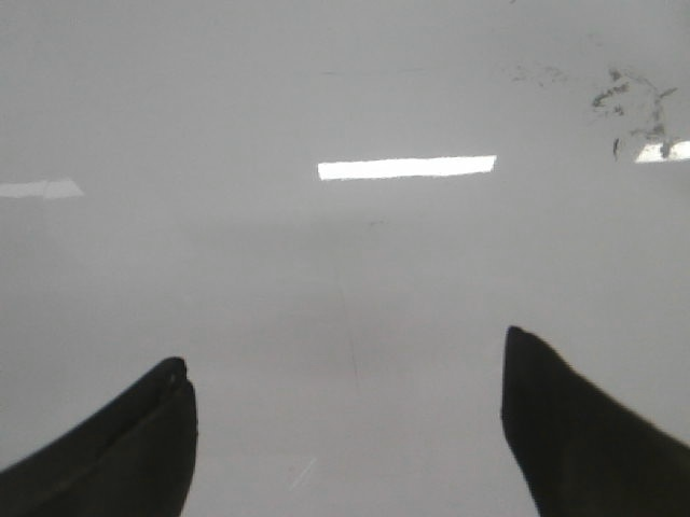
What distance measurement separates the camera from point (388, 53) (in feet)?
1.135

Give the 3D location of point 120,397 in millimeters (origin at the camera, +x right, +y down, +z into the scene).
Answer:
(-39, 27, 95)

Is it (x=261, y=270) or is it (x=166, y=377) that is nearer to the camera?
(x=166, y=377)

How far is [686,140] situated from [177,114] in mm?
332

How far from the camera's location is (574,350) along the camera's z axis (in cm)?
35.8

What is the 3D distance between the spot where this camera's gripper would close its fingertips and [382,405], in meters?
0.263

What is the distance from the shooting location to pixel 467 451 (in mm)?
367

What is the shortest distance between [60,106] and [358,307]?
24.2cm

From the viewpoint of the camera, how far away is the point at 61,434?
0.382 meters

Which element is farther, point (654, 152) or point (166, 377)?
point (654, 152)

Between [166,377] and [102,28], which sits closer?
[166,377]

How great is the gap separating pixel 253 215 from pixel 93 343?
145 millimetres

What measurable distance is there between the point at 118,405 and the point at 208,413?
30.1 centimetres

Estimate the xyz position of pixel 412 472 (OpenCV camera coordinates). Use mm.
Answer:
(49, 157, 370)

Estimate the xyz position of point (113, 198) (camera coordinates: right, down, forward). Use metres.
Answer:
(-0.155, -0.032, 0.364)

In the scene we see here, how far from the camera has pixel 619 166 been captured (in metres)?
0.347

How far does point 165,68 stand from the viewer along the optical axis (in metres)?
0.354

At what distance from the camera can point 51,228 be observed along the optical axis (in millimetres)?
368

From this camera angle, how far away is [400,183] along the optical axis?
35.3cm

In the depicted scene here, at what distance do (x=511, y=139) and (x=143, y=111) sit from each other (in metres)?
0.244

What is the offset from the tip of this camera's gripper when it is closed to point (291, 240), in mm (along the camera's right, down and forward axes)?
(-37, -36, 243)

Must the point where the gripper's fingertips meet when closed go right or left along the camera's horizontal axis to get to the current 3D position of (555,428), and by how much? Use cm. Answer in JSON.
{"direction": "right", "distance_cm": 3.4}

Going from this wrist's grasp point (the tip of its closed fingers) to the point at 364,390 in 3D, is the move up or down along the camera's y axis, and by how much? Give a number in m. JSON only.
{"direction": "down", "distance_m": 0.068}

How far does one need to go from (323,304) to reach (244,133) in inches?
5.01

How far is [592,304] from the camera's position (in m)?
0.355
